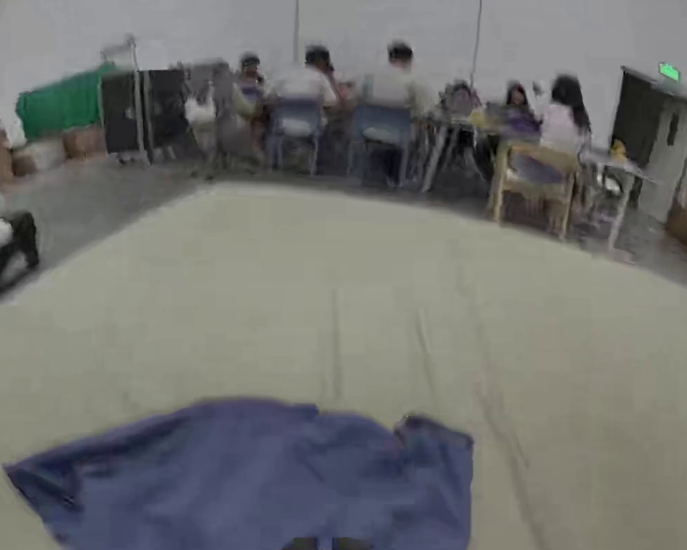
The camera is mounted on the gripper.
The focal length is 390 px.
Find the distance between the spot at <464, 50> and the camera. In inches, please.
195 in.

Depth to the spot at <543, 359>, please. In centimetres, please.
56 cm.

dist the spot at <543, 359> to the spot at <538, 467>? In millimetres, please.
227 mm.

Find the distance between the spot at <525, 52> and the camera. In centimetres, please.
472 cm.

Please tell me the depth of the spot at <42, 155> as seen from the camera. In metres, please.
5.52 m.

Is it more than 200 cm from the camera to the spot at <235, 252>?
Nope.

